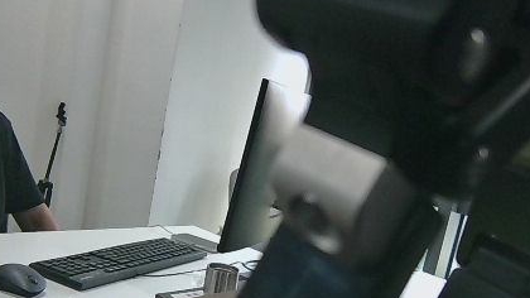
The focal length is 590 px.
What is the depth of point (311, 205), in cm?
8.8
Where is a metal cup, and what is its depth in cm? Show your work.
Location: (221, 275)
Edges: (205, 278), (237, 278)
Span in the image = 237 - 205 = 32 px
Actual span ~ 5.6 cm
Distance from the camera = focal length * actual span / span in the image = 590 * 5.6 / 32 = 103.2 cm
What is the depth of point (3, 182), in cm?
149.1
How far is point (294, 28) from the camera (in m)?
0.08
